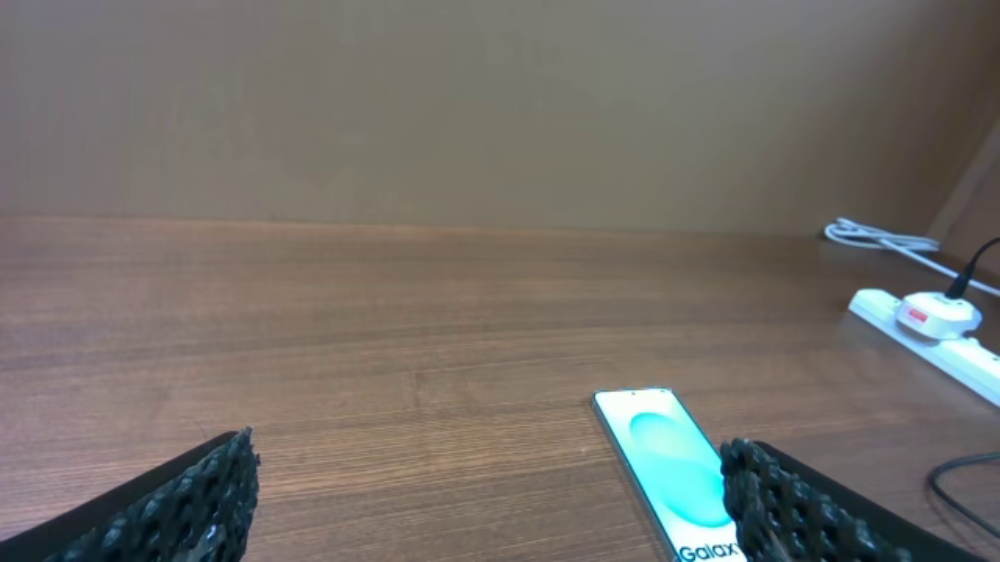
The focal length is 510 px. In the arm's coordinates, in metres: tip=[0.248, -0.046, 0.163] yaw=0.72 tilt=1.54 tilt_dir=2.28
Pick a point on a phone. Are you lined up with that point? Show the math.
Phone: at (667, 453)
Where the gripper would land, going straight down: below the image
Gap right in the image ≈ 0.142 m
Gap up in the image ≈ 0.184 m
Image right, in the arm's axes = (cos(yaw), sin(yaw)) = (cos(0.72), sin(0.72)) = (0.752, 0.659)
Image up, in the arm's axes = (-sin(yaw), cos(yaw)) = (-0.659, 0.752)
Move = gap right × image right + gap up × image up = 0.142 × (0.752, 0.659) + 0.184 × (-0.659, 0.752) = (-0.014, 0.232) m
Goal = tip + move = (0.248, -0.046) + (-0.014, 0.232) = (0.234, 0.186) m
Length of the move = √((-0.014)² + 0.232²) = 0.232 m
Lined up (within 0.02 m)? 0.232 ≥ 0.02, so no
